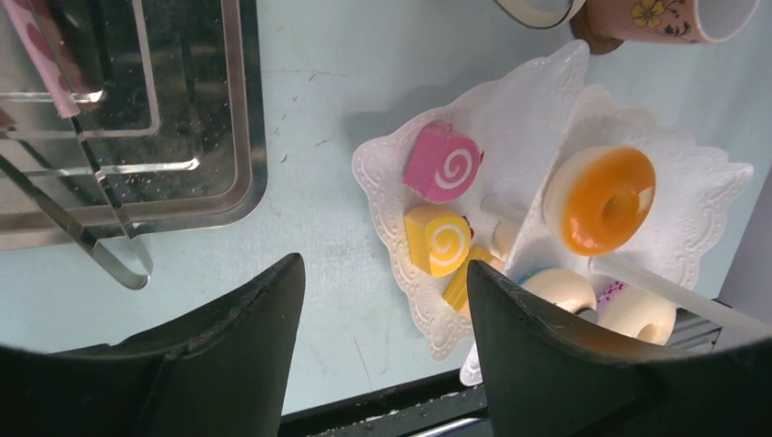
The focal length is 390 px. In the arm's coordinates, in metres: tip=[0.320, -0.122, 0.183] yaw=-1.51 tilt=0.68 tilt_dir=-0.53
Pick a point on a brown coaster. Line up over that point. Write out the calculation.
Brown coaster: pixel (604, 45)
Going straight down, the gripper lands at: (289, 174)
Error right in the picture ≈ 0.309 m
Error up in the picture ≈ 0.103 m
Picture right, in the arm's axes = (cos(yaw), sin(yaw)) = (cos(-1.51), sin(-1.51)) = (0.061, -0.998)
Picture up, in the arm's axes = (-sin(yaw), cos(yaw)) = (0.998, 0.061)
Move = error right × picture right + error up × picture up = 0.309 × (0.061, -0.998) + 0.103 × (0.998, 0.061) = (0.122, -0.302) m
Goal = tip + move = (0.320, -0.122) + (0.122, -0.302) = (0.442, -0.424) m
Length of the move = √(0.122² + (-0.302)²) = 0.326 m
Lined up already (within 0.02 m)? 0.326 ≥ 0.02, so no
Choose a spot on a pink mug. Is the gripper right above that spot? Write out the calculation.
Pink mug: pixel (671, 22)
Going straight down, the gripper lands at: (289, 174)
Error right in the picture ≈ 0.269 m
Error up in the picture ≈ 0.111 m
Picture right, in the arm's axes = (cos(yaw), sin(yaw)) = (cos(-1.51), sin(-1.51)) = (0.061, -0.998)
Picture up, in the arm's axes = (-sin(yaw), cos(yaw)) = (0.998, 0.061)
Move = error right × picture right + error up × picture up = 0.269 × (0.061, -0.998) + 0.111 × (0.998, 0.061) = (0.127, -0.262) m
Goal = tip + move = (0.320, -0.122) + (0.127, -0.262) = (0.447, -0.384) m
Length of the move = √(0.127² + (-0.262)²) = 0.291 m
Lined up (within 0.02 m)? 0.291 ≥ 0.02, so no
